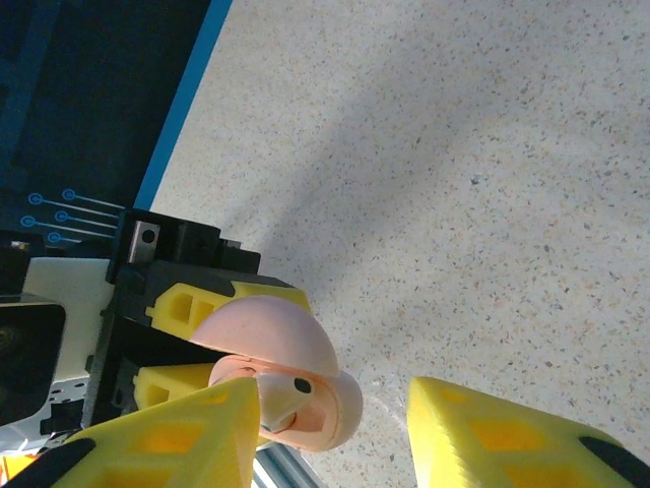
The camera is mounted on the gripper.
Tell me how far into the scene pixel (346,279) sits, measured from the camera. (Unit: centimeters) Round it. 36 cm from the camera.
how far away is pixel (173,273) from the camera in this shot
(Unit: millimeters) Maybe 148 mm.
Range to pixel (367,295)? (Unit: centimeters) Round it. It's roughly 34 cm from the lens.
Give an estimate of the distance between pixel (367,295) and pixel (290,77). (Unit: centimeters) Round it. Straight line: 27 cm.
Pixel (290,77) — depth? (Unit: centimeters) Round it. Depth: 46 cm.
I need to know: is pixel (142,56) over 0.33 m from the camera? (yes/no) Yes.
